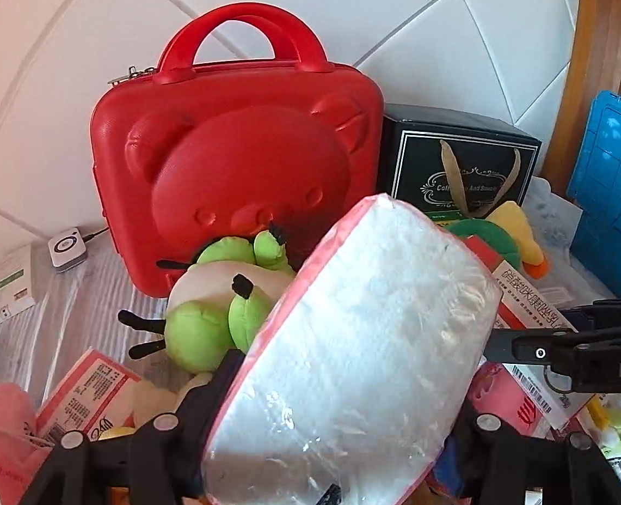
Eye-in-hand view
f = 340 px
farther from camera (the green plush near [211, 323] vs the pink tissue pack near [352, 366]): the green plush
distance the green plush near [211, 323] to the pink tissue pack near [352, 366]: 15.4 centimetres
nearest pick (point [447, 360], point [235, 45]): point [447, 360]
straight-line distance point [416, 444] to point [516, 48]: 87.1 centimetres
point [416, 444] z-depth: 7.1 centimetres
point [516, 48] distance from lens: 57.4 centimetres
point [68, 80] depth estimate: 32.9 centimetres
